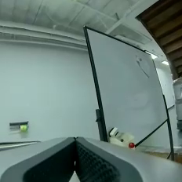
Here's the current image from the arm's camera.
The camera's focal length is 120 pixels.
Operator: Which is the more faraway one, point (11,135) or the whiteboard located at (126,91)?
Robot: Point (11,135).
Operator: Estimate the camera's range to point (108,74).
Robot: 0.79 m.
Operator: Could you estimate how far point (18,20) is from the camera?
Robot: 1.70 m.
